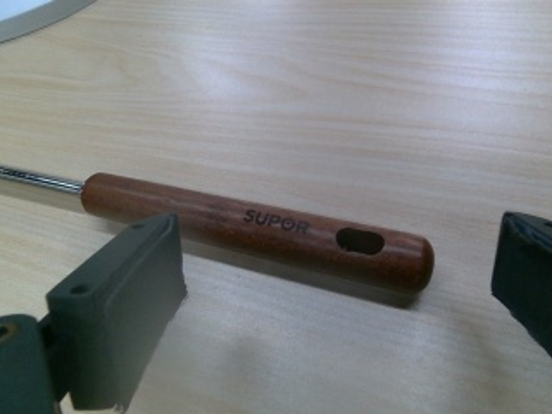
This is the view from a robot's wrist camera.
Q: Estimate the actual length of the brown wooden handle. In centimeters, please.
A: 12.4 cm, roughly.
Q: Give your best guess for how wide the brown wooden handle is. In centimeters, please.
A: About 1.6 cm, judging by the image.
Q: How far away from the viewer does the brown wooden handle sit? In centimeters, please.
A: I'd estimate 11.0 cm.
